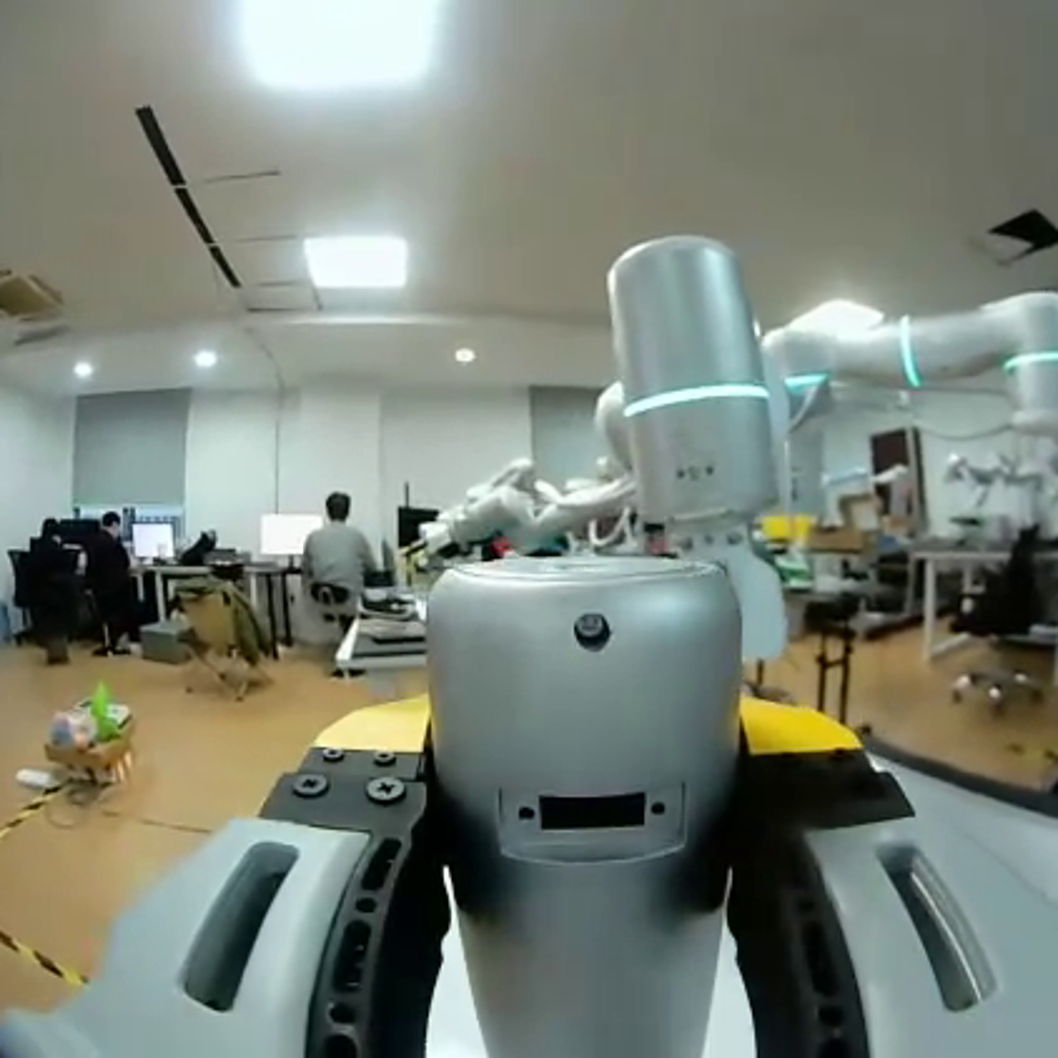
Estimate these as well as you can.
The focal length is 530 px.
Query: Width of the grey cylinder at <680, 307> greater than 190 mm?
A) Yes
B) No
Result: B) No
